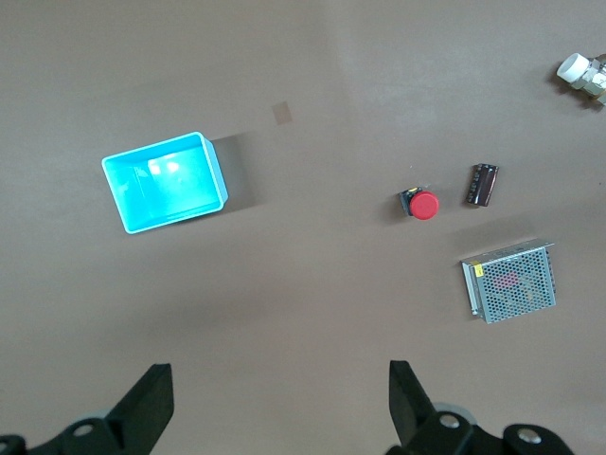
In the end effector frame, what up/down move lines me up with the red button at x=423, y=203? I need it in cm.
=> 7.1 centimetres up
The gripper must shift which way to line up with the red button at x=423, y=203, left or right?
=> right
Along the approach direction, how far must the gripper still advance to reach the red button at x=423, y=203? I need it in cm.
=> 35.0 centimetres
